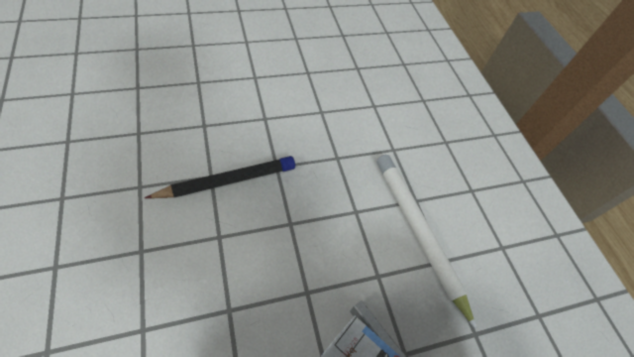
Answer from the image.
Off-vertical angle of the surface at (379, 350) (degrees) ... 90 degrees
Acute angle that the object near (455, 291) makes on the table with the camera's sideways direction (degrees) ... 69 degrees
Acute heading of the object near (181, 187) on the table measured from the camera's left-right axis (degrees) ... 21 degrees
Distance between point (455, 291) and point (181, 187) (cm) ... 19.5cm
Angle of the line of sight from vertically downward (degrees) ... 33 degrees
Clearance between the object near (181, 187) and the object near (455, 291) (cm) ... 6.5cm
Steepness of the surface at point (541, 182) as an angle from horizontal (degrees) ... 0 degrees
